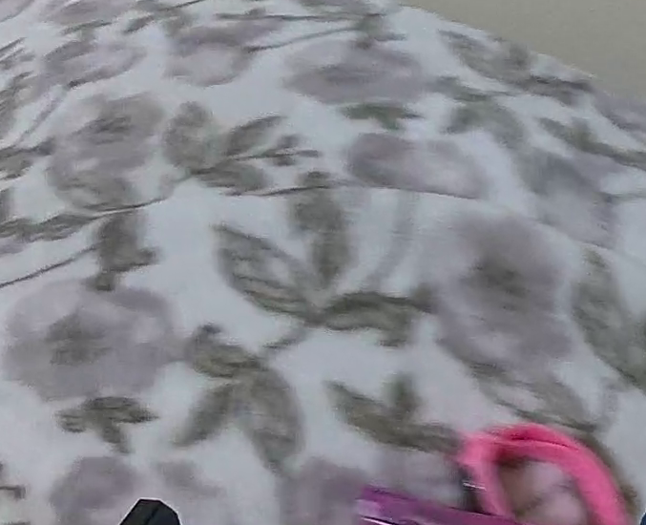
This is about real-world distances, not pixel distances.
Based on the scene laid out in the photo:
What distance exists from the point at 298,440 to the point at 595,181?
196 mm

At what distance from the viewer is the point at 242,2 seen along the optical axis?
366 millimetres

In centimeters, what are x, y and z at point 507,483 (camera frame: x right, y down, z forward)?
(6.3, 7.6, 18.6)

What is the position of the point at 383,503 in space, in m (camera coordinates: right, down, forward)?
(0.018, 0.074, 0.170)

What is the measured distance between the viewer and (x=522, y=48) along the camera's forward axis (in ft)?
1.117

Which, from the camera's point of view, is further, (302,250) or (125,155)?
(125,155)

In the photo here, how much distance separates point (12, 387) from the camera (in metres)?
0.204

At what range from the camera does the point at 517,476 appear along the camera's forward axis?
187 mm

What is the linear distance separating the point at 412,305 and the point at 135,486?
0.124m

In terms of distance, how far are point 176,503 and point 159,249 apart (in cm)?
10.6

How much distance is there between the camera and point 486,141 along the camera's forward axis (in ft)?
0.938

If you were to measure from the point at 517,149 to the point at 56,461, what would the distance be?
0.825 feet

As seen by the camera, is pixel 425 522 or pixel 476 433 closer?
pixel 425 522

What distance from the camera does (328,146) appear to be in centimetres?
28.0

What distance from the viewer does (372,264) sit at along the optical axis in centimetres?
23.8

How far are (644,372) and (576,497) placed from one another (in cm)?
6.4

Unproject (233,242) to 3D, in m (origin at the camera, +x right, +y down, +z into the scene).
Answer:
(-0.038, -0.009, 0.245)

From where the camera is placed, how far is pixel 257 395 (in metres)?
0.205

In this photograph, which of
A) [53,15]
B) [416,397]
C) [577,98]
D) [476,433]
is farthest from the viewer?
[53,15]

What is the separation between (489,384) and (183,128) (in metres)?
0.191

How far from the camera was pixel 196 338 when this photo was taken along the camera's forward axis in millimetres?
218

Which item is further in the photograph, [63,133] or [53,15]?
[53,15]

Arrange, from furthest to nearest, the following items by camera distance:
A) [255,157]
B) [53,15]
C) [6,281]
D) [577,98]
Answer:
[53,15], [577,98], [255,157], [6,281]
